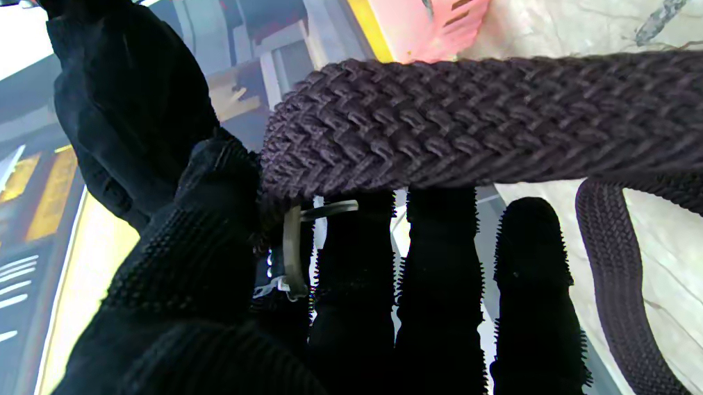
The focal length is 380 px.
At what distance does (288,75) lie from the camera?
74.0cm

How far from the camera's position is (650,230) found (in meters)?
0.230

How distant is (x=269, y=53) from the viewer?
2.608 feet

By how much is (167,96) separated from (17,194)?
0.751 meters

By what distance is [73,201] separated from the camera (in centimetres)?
66.3

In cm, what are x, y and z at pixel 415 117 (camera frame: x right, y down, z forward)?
(1.2, -1.6, 7.4)

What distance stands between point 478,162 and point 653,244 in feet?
0.753

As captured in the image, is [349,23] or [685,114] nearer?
[685,114]

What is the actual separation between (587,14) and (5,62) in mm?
1367

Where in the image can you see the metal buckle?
(294, 249)

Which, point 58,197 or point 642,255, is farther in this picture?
point 58,197

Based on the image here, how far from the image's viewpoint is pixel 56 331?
51.3 centimetres

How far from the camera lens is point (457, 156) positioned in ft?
0.238

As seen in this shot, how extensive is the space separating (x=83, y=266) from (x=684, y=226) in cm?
69.6

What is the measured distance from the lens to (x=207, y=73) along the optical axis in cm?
80.4

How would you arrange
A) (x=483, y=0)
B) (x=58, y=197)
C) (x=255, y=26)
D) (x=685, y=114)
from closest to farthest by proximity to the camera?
(x=685, y=114), (x=483, y=0), (x=58, y=197), (x=255, y=26)

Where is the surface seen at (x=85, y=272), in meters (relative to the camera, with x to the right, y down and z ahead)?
(-0.399, 0.112, 0.562)

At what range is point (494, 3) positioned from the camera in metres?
0.309
